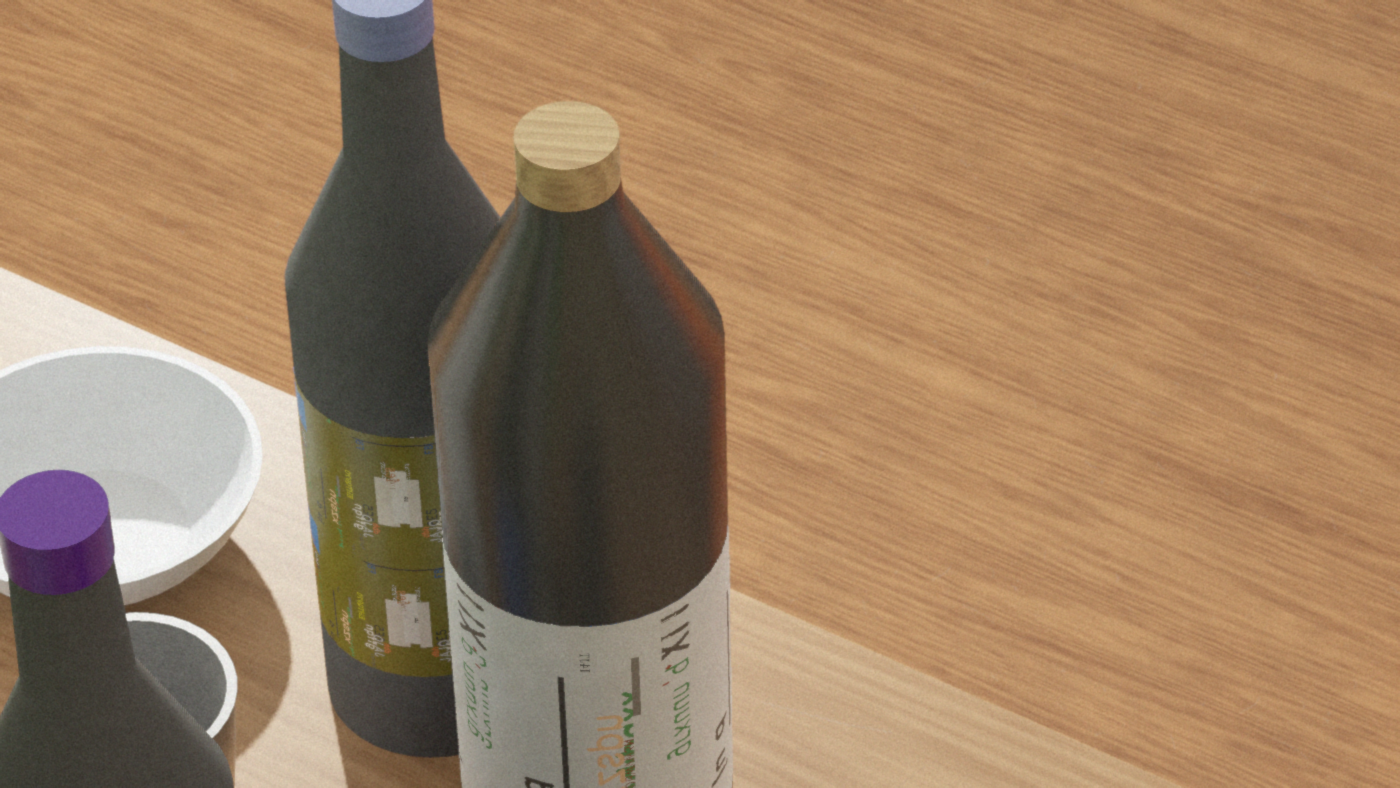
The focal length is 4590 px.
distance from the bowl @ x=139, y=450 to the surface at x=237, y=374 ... 0.2 feet
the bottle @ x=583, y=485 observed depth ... 4.4 feet
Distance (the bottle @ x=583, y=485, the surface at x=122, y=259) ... 5.5 feet
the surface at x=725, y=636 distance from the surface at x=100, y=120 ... 5.7 feet
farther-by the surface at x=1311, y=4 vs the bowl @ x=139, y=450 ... 5.0 feet
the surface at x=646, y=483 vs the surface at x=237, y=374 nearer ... the surface at x=646, y=483
